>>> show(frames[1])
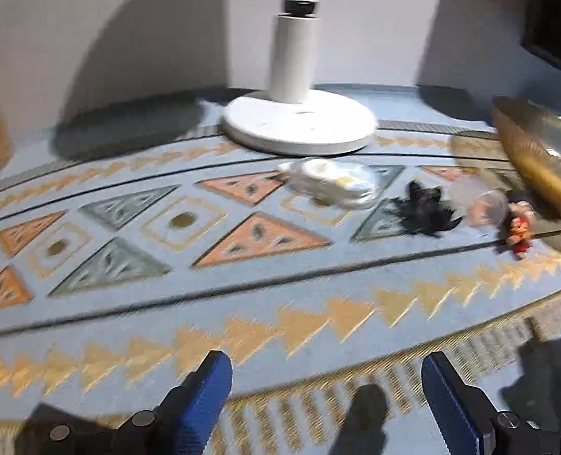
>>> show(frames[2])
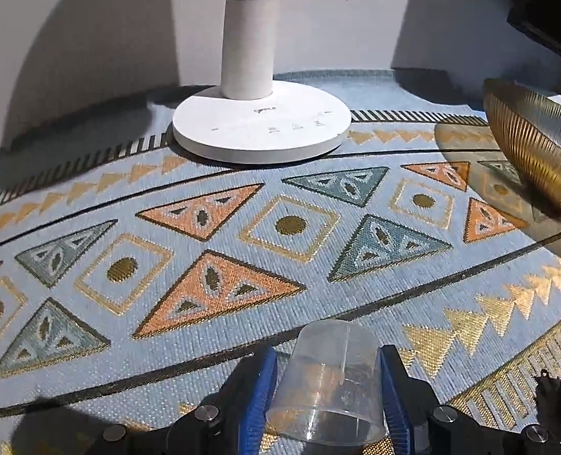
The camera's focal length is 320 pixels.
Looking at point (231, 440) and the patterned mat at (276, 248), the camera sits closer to point (231, 440).
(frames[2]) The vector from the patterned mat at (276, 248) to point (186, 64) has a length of 0.257 metres.
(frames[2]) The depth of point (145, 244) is 0.169 metres.
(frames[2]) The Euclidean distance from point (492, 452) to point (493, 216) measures 0.201 metres.
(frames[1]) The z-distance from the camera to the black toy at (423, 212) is 0.204 metres.
